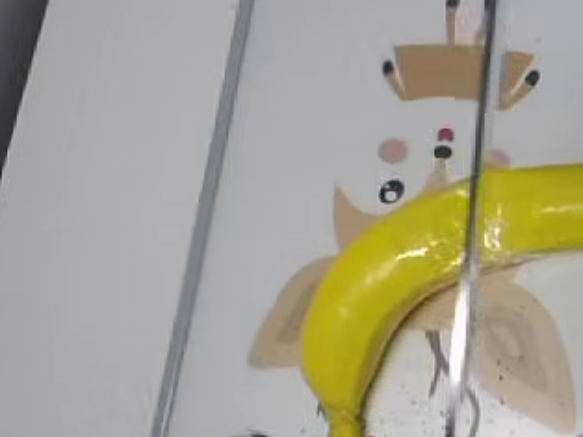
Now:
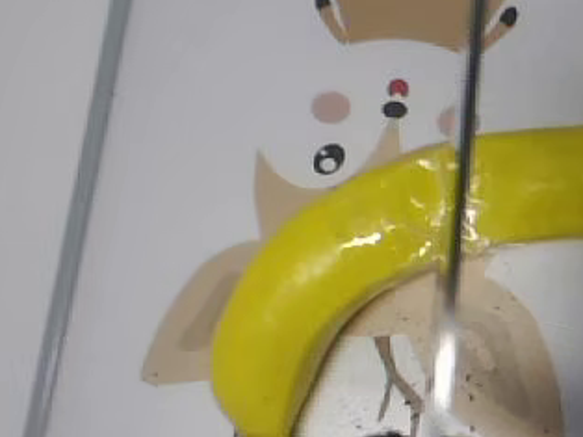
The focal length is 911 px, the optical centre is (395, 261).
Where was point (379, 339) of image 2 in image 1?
[430, 332]
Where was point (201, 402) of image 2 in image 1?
[293, 383]
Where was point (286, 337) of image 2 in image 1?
[357, 328]
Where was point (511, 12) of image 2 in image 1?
[534, 74]
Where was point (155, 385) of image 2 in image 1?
[258, 369]
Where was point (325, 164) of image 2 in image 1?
[388, 195]
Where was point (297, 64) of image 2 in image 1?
[368, 117]
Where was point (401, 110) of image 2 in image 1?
[448, 152]
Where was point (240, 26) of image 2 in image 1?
[323, 89]
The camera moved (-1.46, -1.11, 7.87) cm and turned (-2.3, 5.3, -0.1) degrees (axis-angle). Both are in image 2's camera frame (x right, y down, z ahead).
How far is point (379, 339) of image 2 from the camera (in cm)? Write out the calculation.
In image 1: (430, 332)
Lens distortion: small
Without the rotation = (430, 332) rotated by (2.3, -5.3, 0.1) degrees = (346, 295)
Shift in y = 295 - 339 = -44 px
Pixels from centre = 295 - 261 = 34 px
Depth = (focal length * move down - pixels from centre * move ahead) / shift = (911 * (-1.11) - 34 * 7.87) / (-44) = (-1011.21 - 267.58) / (-44) = -1278.79 / (-44) = 29.1 cm
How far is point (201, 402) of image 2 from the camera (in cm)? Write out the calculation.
In image 1: (293, 383)
Lens distortion: small
Without the rotation = (293, 383) rotated by (2.3, -5.3, 0.1) degrees = (207, 347)
Shift in y = 347 - 402 = -55 px
Pixels from centre = 347 - 261 = 86 px
Depth = (focal length * move down - pixels from centre * move ahead) / shift = (911 * (-1.11) - 86 * 7.87) / (-55) = (-1011.21 - 676.82) / (-55) = -1688.03 / (-55) = 30.7 cm
